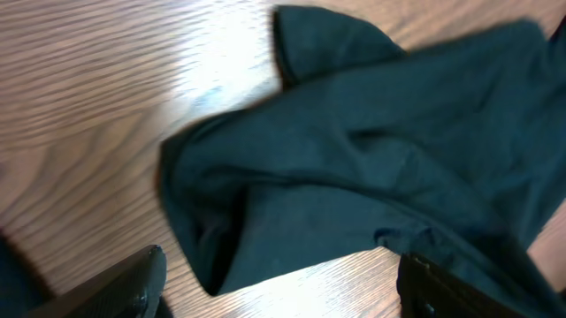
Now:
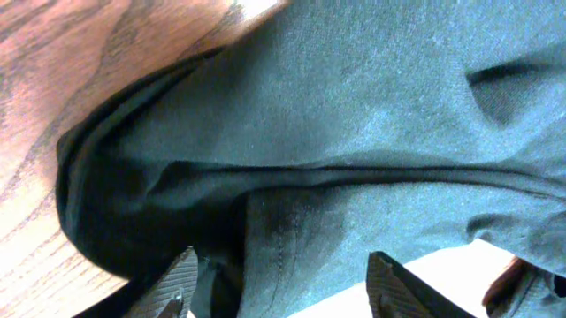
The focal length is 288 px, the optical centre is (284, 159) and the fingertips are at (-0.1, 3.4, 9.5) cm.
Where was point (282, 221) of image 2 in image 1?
[263, 202]
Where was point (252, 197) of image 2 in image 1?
[250, 187]
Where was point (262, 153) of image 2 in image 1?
[254, 162]
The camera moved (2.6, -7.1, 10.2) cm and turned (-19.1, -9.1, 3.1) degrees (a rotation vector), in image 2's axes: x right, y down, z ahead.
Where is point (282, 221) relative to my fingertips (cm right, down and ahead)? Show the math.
In image 1: (263, 202)
Lens distortion: small
Without the rotation = (263, 202) rotated by (19.1, 9.1, -3.1) degrees = (309, 105)
Parallax in y = 105 − 221 = -116 px
Pixels from centre = 105 − 159 = -54 px
Depth = (focal length × move down − pixels from centre × move ahead) / parallax = (288 × (-7.1) − (-54) × 10.2) / (-116) = (-2044.8 − (-550.8)) / (-116) = -1494 / (-116) = 12.9 cm
Right of the camera = (x − centre x) × depth / focal length = (282 − 284) × 12.9 / 288 = -0.1 cm
Down from the camera = (y − centre y) × depth / focal length = (221 − 159) × 12.9 / 288 = 2.8 cm
Offset = (right, down, depth) − fingertips = (-0.1, 2.8, 12.9) − (-0.1, 3.4, 9.5) = (0.0, -0.6, 3.4) cm
Between the fingers? no
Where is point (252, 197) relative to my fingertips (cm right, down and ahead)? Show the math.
In image 1: (250, 187)
Lens distortion: small
Without the rotation = (250, 187) rotated by (19.1, 9.1, -3.1) degrees = (295, 90)
Parallax in y = 90 − 197 = -107 px
Pixels from centre = 90 − 159 = -69 px
Depth = (focal length × move down − pixels from centre × move ahead) / parallax = (288 × (-7.1) − (-69) × 10.2) / (-107) = (-2044.8 − (-703.8)) / (-107) = -1341 / (-107) = 12.5 cm
Right of the camera = (x − centre x) × depth / focal length = (252 − 284) × 12.5 / 288 = -1.4 cm
Down from the camera = (y − centre y) × depth / focal length = (197 − 159) × 12.5 / 288 = 1.6 cm
Offset = (right, down, depth) − fingertips = (-1.4, 1.6, 12.5) − (-0.1, 3.4, 9.5) = (-1.3, -1.8, 3.0) cm
Between the fingers? no
